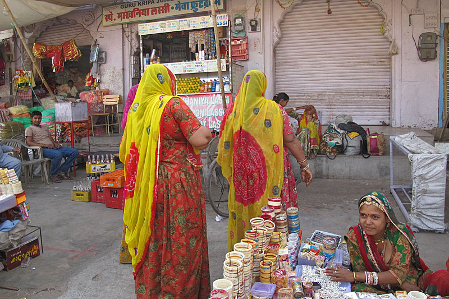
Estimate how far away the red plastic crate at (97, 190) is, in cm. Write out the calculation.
Endpoints: (96, 179), (97, 202)
Real span ~ 35.0 cm
Span in the image = sqrt((97 - 96)**2 + (202 - 179)**2) = 23 px
Focal length ~ 370 px
Distance from the camera = focal length * real span / span in the image = 370 * 35.0 / 23 = 563.0 cm
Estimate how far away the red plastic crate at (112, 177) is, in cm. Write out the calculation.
Endpoints: (99, 179), (124, 179)
Real span ~ 35.1 cm
Span in the image = 124 - 99 = 25 px
Distance from the camera = focal length * real span / span in the image = 370 * 35.1 / 25 = 519.5 cm
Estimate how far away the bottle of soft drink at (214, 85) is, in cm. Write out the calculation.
Endpoints: (214, 79), (213, 92)
Real span ~ 29.5 cm
Span in the image = sqrt((214 - 213)**2 + (92 - 79)**2) = 13 px
Distance from the camera = focal length * real span / span in the image = 370 * 29.5 / 13 = 839.6 cm
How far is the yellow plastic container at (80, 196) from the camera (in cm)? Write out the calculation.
Endpoints: (70, 195), (91, 196)
Real span ~ 30.9 cm
Span in the image = sqrt((91 - 70)**2 + (196 - 195)**2) = 21 px
Distance from the camera = focal length * real span / span in the image = 370 * 30.9 / 21 = 544.4 cm
